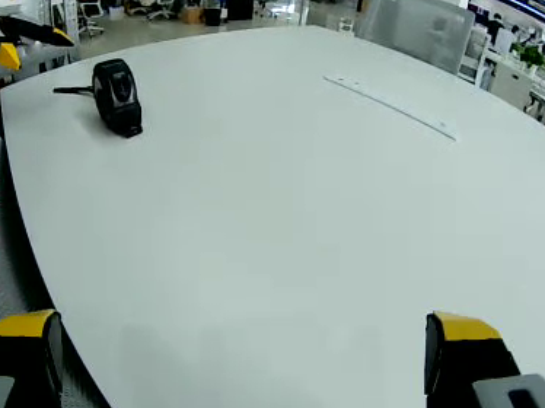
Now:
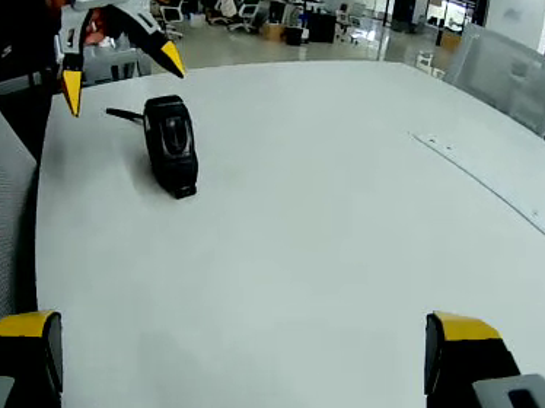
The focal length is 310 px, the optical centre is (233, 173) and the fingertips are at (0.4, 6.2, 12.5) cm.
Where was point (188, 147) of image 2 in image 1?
[133, 96]
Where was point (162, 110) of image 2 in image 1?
[108, 69]
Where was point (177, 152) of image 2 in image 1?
[124, 99]
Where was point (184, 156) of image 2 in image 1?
[130, 103]
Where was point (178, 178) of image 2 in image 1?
[127, 120]
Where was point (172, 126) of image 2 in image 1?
[119, 78]
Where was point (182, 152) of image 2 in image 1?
[128, 99]
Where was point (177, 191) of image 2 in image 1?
[126, 132]
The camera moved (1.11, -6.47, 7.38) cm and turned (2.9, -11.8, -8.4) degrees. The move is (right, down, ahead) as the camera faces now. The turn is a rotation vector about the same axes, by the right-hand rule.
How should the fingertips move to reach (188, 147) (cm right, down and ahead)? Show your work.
Same point in image 1: (133, 96)
Lens distortion: too large to triangulate
Depth ≈ 32.4 cm
Right of the camera = (x - centre x) · depth / focal length = (188 - 233) · 32.4 / 310 = -4.7 cm
Down from the camera = (y - centre y) · depth / focal length = (147 - 173) · 32.4 / 310 = -2.7 cm
Offset = (right, down, depth) - fingertips = (-4.7, -2.7, 32.4) - (0.4, 6.2, 12.5) = (-5.1, -8.9, 19.9) cm
Would closing now pinch that exact spot? no
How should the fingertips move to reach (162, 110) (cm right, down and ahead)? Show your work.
Same point in image 1: (108, 69)
Lens distortion: too large to triangulate
Depth ≈ 31.9 cm
Right of the camera ≈ -7.6 cm
Down from the camera ≈ -6.7 cm
Offset = (right, down, depth) - fingertips = (-7.6, -6.7, 31.9) - (0.4, 6.2, 12.5) = (-8.0, -12.9, 19.4) cm
Would closing now pinch that exact spot? no
